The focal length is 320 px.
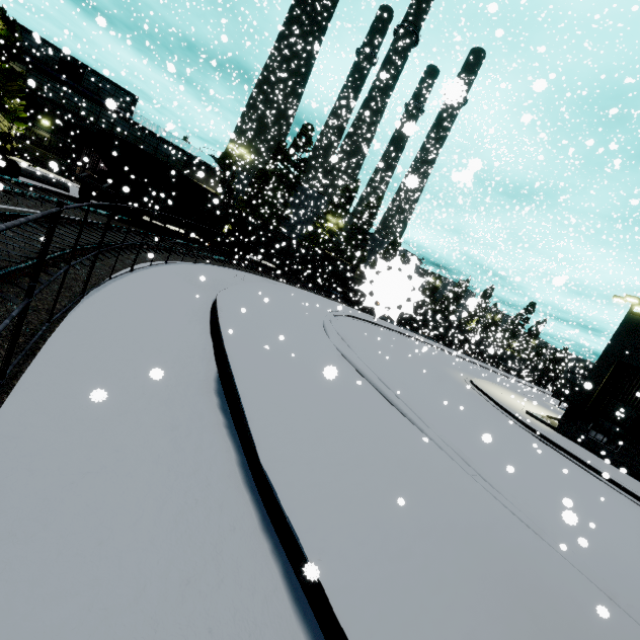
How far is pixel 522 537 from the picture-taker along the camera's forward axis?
5.45m

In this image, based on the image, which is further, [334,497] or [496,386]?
[496,386]

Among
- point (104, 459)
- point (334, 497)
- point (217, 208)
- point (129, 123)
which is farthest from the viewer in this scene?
point (129, 123)

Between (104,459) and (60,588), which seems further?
(104,459)

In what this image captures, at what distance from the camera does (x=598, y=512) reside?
945cm

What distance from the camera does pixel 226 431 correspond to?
203 inches

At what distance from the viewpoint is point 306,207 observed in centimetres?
5114

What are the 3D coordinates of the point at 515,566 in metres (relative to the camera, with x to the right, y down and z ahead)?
(2.75, 3.46, 4.57)

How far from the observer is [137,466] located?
3.42 meters

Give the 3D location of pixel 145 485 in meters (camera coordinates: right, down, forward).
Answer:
(-1.75, 1.65, 3.23)

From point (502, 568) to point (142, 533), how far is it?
15.0 feet

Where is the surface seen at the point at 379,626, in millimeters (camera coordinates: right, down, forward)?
(512, 2652, 2809)

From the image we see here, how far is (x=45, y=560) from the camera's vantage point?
2.30 meters

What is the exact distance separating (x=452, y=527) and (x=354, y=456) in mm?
1689

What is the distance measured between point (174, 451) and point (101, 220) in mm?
17981

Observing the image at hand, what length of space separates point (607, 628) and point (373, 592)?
3692 mm

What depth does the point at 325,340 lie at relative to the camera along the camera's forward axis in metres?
13.4

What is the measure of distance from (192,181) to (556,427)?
92.7 ft

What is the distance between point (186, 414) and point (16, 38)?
35590mm

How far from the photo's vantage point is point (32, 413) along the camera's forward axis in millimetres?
3444

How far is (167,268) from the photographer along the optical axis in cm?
1350

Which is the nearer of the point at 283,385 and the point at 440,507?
the point at 440,507

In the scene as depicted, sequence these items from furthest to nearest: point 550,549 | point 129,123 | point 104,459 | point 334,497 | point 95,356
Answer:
1. point 129,123
2. point 550,549
3. point 95,356
4. point 334,497
5. point 104,459
